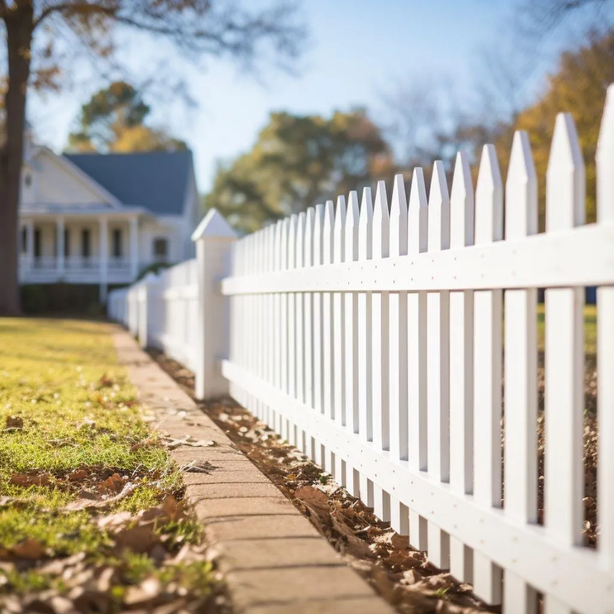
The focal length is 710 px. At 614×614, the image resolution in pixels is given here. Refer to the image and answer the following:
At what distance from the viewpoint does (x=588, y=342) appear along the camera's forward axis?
1045cm

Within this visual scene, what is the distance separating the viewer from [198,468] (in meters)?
3.23

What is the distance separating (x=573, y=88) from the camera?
21.1 m

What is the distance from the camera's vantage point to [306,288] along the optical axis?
4152 millimetres

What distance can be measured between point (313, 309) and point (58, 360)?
5774 mm

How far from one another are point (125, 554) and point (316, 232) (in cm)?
232

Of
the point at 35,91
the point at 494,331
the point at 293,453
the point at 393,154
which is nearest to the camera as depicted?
the point at 494,331

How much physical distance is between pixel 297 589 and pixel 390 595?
466 millimetres

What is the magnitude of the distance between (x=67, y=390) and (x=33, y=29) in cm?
1922

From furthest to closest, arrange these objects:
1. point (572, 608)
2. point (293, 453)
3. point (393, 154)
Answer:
point (393, 154), point (293, 453), point (572, 608)

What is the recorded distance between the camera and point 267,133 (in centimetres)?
5278

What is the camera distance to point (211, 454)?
355 cm

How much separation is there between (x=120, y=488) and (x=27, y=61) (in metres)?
22.5

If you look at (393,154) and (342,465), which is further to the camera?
(393,154)

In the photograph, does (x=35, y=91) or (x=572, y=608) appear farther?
(x=35, y=91)

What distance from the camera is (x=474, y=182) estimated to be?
34500 mm

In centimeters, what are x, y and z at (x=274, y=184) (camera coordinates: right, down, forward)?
(-236, -896, 5206)

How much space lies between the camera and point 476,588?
235 centimetres

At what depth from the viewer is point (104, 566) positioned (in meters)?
2.09

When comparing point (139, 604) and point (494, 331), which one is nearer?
point (139, 604)

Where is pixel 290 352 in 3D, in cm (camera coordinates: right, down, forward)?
(-11, 29, 455)

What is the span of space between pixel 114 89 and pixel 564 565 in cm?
2308

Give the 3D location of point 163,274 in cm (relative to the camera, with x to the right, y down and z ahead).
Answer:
(-240, -55, 1183)
